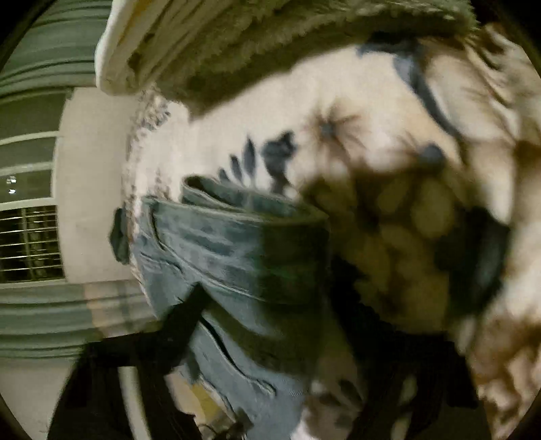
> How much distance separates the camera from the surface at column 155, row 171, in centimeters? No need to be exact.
35 cm
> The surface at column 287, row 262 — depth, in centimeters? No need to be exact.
8 cm
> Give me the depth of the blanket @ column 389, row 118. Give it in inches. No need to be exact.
3 in
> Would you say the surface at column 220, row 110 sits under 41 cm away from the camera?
Yes
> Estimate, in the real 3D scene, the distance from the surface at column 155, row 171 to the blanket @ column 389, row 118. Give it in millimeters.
403 mm
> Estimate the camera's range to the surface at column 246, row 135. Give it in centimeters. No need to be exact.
15 cm
